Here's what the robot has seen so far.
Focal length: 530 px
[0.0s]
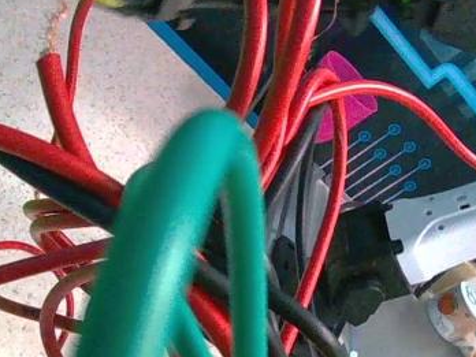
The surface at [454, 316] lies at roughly 31 inches from the camera.
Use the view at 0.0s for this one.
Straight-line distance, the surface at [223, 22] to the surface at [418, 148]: 13 inches.
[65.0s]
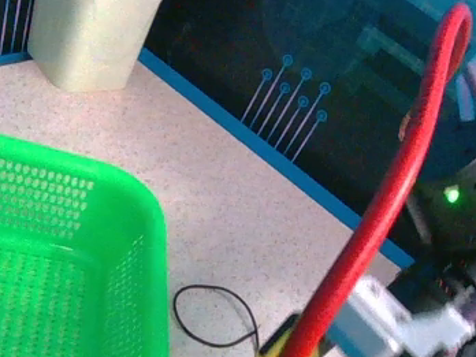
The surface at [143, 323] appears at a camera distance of 16 inches.
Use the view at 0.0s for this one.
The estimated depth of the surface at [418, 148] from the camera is 30 inches.
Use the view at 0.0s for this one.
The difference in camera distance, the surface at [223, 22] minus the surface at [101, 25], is 5 inches.
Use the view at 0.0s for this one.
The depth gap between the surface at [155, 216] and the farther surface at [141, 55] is 24 inches.
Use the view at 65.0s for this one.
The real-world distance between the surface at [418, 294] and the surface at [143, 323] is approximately 8 inches.
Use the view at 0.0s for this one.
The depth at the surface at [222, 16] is 29 inches.
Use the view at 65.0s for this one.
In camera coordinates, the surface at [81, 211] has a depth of 20 inches.
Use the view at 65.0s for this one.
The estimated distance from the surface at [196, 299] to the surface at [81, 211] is 6 inches.
